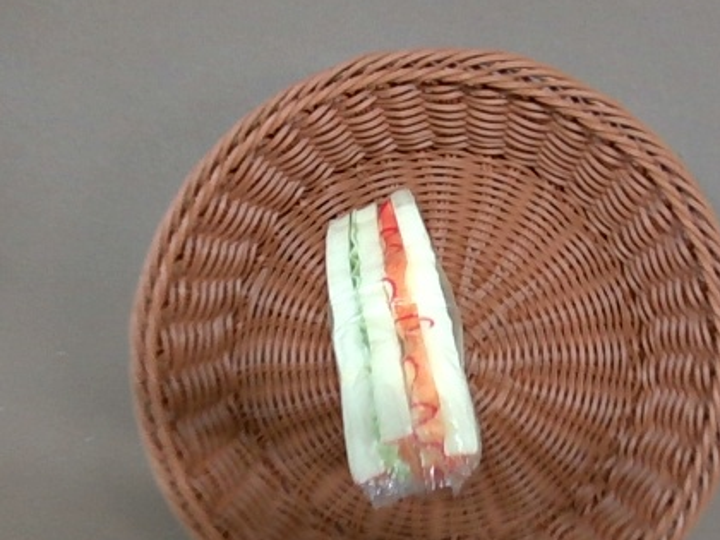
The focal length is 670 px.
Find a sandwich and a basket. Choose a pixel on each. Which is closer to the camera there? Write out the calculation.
Sandwich: pixel (400, 345), depth ≈ 27.5 cm
Basket: pixel (606, 319), depth ≈ 35.5 cm
Comparison: 27.5 < 35.5
Answer: sandwich
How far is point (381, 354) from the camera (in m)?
0.273
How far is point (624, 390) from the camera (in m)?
0.358
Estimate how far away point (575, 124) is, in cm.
30.9
